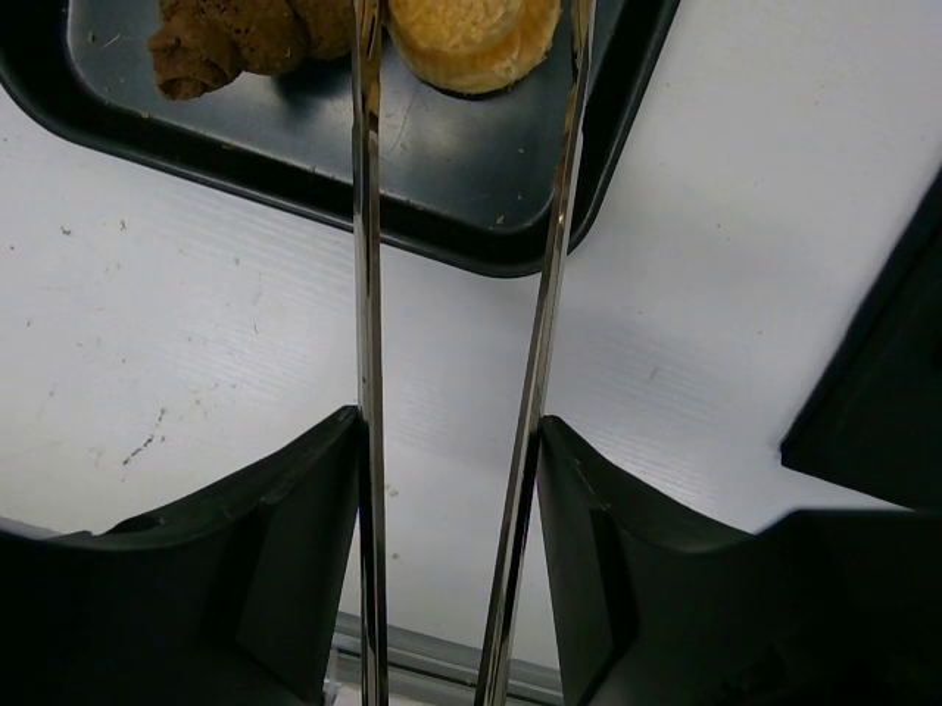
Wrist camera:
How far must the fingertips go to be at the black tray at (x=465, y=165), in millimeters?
135 millimeters

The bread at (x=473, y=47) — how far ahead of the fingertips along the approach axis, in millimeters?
116 millimeters

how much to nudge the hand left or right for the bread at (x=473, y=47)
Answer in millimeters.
6 millimeters to the right

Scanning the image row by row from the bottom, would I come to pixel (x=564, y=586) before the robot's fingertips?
yes

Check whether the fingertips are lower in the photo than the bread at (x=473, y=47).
yes

